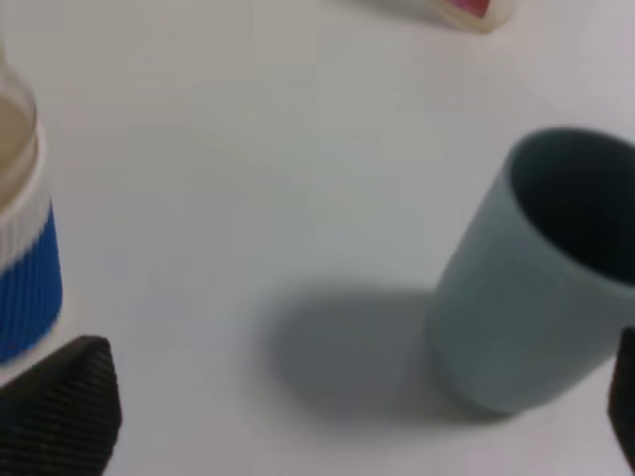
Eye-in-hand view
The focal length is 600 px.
Operator: Give me the range from the camera to the point at column 614, row 452. (in centimetres)
Robot: 25.0
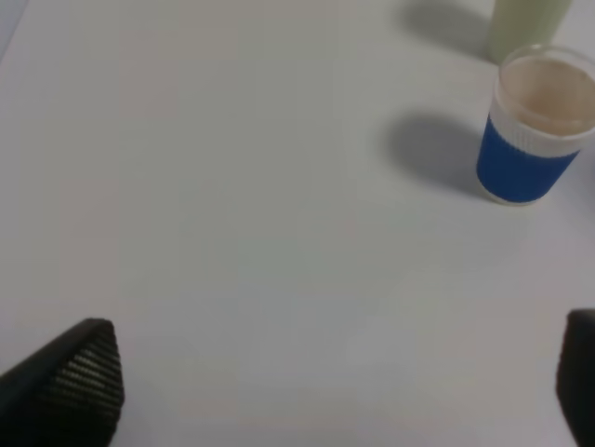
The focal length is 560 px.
Operator: Give me the range from the camera to the point at column 22, row 277. (in centimetres)
Robot: 38.2
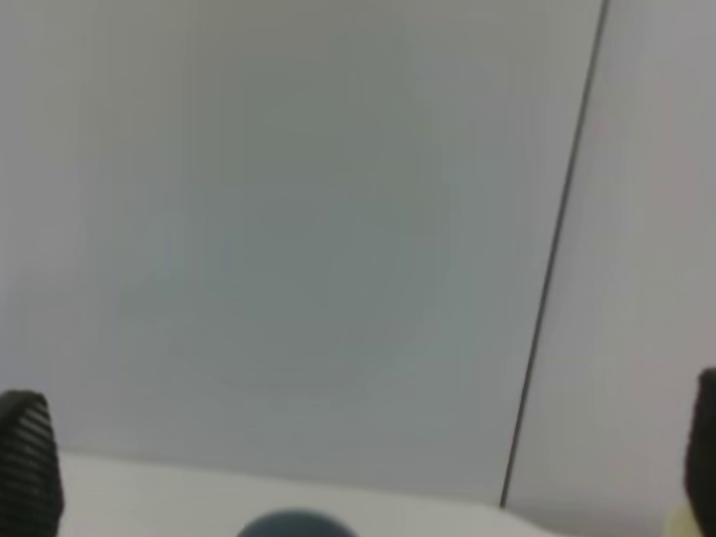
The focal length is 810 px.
Operator: Give me the range from the camera to the point at column 321, row 106. (in centimetres)
Robot: 46.7
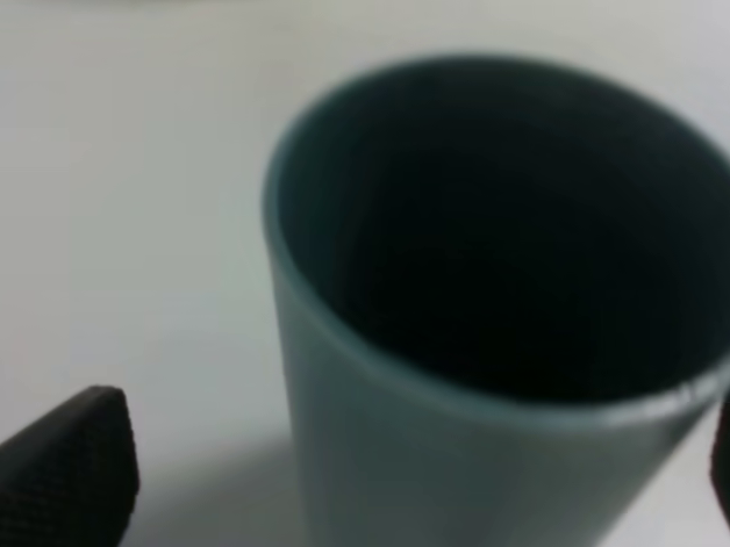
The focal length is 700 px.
Operator: Give me the range from the camera to the point at column 144, row 329. (in centimetres)
Robot: 17.5
